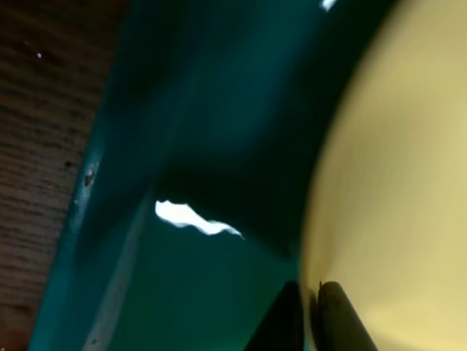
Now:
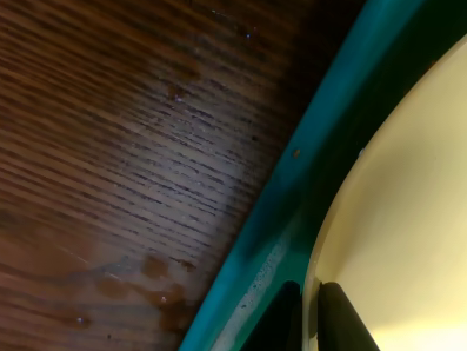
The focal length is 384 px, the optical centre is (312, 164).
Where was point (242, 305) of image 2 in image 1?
[97, 342]
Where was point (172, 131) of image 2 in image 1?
out of view
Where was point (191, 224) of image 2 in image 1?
[15, 264]
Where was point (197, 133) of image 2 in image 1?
out of view
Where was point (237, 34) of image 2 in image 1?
[18, 53]
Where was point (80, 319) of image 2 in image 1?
out of view
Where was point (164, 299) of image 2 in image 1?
out of view
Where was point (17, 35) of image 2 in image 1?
out of view
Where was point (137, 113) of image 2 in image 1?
out of view
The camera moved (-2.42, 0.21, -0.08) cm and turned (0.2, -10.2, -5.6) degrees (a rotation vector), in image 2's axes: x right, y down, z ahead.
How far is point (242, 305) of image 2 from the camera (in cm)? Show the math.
Match in image 1: (97, 342)
Lens distortion: small
With the camera's turn undone = (97, 342) rotated by (-0.2, 10.2, 5.6) degrees = (165, 312)
Shift in x = 165 - 242 = -77 px
Pixels from centre = 165 - 312 = -147 px
Depth = (focal length * move right - pixels from centre * move ahead) / shift = (384 * (-2.42) - (-147) * (-0.08)) / (-77) = (-929.28 - 11.76) / (-77) = -941.04 / (-77) = 12.2 cm
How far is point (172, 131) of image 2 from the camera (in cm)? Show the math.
Match in image 1: out of view, so can't triangulate
Depth: about 9.3 cm
